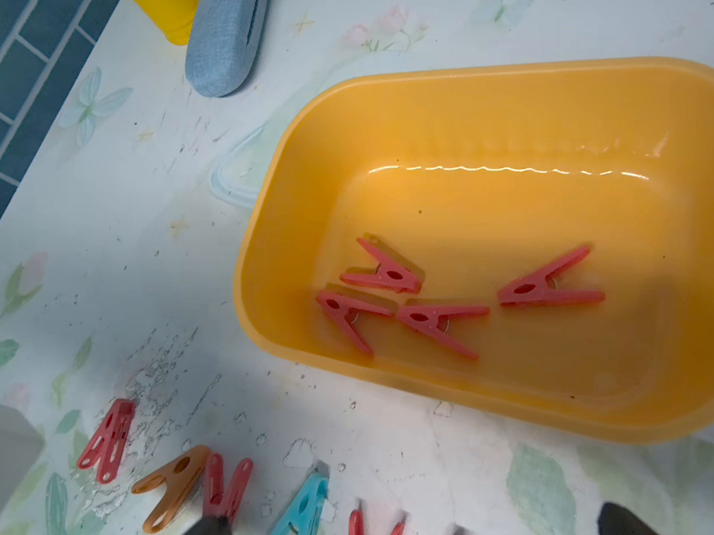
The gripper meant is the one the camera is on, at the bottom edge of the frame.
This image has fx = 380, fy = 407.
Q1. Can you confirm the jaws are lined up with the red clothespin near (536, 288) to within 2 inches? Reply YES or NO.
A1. NO

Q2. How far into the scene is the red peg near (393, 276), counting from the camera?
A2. 10.1 inches

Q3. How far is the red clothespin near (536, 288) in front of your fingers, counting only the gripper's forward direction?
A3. 5.5 inches

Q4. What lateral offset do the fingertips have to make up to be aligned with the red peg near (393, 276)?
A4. Left: 0.3 inches

